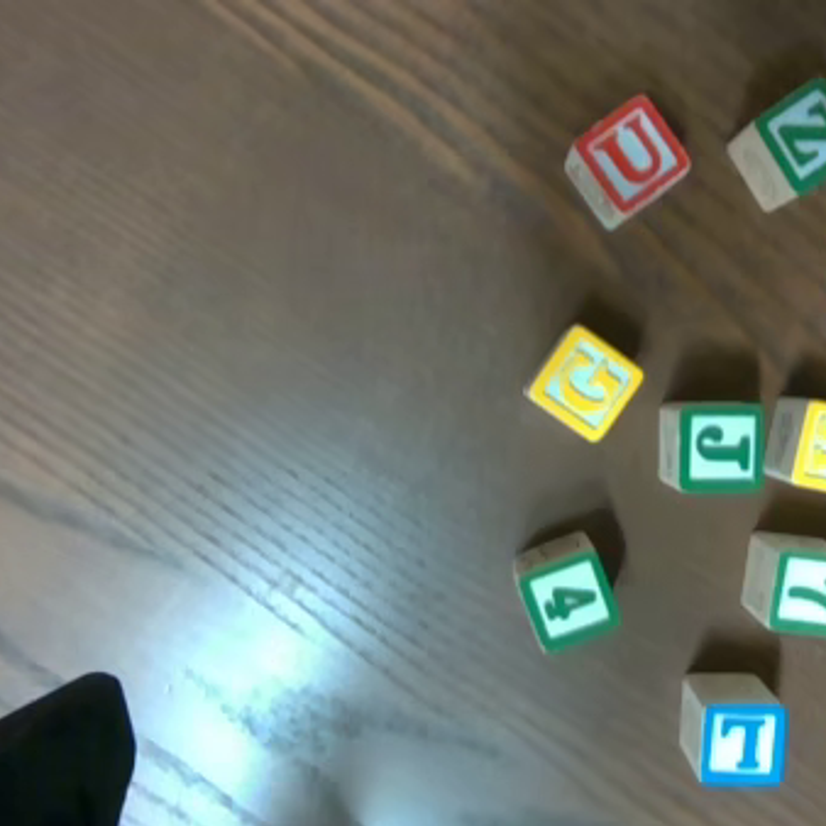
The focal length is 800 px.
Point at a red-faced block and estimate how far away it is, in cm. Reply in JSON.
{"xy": [629, 160], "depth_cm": 26.5}
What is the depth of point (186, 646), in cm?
30.2
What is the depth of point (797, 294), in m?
0.301
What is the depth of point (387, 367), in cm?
29.7
